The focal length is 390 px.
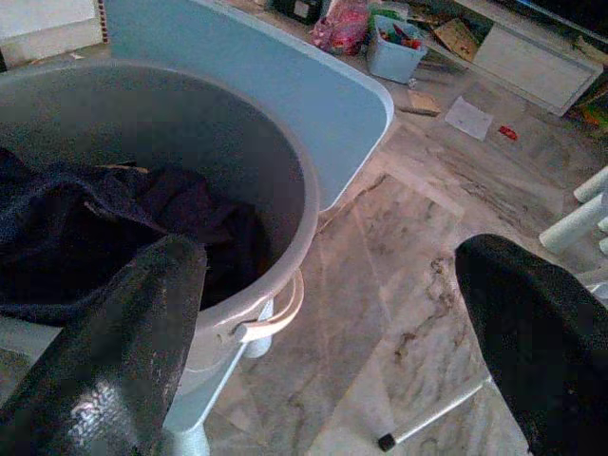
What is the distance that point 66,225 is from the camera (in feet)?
0.92

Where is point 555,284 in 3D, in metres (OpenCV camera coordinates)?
(0.045, 0.011, 0.070)

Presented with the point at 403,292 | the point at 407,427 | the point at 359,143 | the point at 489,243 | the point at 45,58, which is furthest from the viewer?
the point at 45,58

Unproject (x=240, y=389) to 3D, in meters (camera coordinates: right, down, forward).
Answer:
(-0.129, 0.338, 0.779)

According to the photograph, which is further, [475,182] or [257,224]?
[475,182]

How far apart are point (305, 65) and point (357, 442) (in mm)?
720

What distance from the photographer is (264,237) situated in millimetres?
419

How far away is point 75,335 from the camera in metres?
0.06

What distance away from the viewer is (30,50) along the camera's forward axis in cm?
122.8

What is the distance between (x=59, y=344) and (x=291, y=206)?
0.31m

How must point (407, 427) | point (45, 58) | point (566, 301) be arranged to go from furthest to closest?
point (45, 58) > point (407, 427) > point (566, 301)

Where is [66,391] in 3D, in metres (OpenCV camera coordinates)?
(-0.033, 0.024, 0.054)

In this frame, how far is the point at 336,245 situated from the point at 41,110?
2.599ft

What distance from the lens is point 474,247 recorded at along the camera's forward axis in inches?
3.58

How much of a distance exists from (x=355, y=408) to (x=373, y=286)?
313 millimetres

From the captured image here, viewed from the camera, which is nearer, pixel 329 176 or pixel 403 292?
pixel 329 176

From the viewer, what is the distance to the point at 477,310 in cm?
9.2

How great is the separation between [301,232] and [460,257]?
218 mm

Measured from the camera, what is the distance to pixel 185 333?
8.7 cm

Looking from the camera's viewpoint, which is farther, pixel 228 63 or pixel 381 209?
pixel 381 209

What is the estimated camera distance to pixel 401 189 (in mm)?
1299

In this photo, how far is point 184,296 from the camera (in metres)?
0.09

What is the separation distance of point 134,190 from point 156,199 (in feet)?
0.07
